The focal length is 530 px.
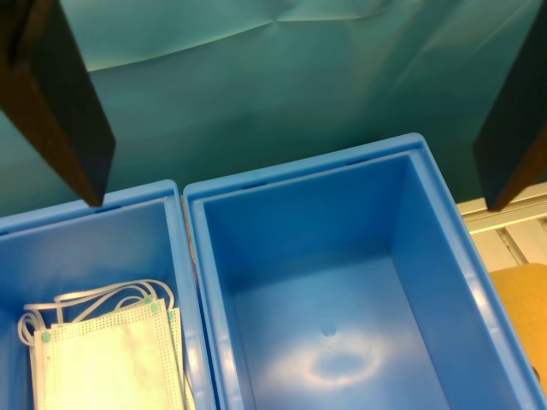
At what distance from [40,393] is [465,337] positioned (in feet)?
0.923

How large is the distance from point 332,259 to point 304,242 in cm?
3.6

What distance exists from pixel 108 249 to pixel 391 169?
7.49 inches

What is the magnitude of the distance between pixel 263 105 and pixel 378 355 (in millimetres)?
244

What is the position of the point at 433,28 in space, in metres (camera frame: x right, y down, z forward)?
(0.139, -0.155, 0.469)

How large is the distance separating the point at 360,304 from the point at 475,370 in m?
0.116

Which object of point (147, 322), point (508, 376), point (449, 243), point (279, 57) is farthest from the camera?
point (279, 57)

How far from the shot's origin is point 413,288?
382 millimetres

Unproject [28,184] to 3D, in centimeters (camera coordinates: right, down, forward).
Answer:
(-22.6, -1.7, 48.7)

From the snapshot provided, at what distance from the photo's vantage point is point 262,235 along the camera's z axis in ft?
1.211

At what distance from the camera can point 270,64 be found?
0.458 metres

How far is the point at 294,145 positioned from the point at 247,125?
61 mm

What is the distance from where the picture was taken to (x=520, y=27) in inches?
19.48

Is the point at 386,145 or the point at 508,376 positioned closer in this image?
the point at 508,376

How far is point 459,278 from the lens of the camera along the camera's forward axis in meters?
0.293

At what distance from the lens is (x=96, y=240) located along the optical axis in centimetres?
33.4

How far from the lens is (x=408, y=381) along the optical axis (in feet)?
1.229

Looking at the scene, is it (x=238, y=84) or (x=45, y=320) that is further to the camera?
(x=238, y=84)

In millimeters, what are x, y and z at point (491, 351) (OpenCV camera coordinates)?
(111, 76, 273)

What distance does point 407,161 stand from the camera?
1.077 ft

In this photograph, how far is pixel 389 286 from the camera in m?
0.409

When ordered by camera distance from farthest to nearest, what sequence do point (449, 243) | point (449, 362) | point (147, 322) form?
point (147, 322)
point (449, 362)
point (449, 243)

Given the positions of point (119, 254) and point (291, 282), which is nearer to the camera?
point (119, 254)
